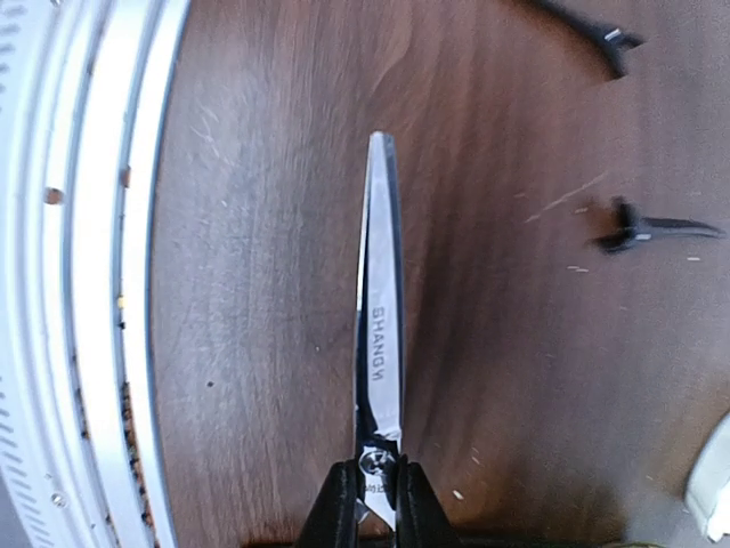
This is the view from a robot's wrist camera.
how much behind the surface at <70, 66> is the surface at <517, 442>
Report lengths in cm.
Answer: About 5.5 centimetres
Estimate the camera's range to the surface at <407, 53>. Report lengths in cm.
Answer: About 14.5 centimetres
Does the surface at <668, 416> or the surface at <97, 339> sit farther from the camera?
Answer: The surface at <668, 416>
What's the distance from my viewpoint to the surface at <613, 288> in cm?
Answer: About 17.3 centimetres
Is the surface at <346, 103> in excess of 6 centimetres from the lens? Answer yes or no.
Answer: Yes
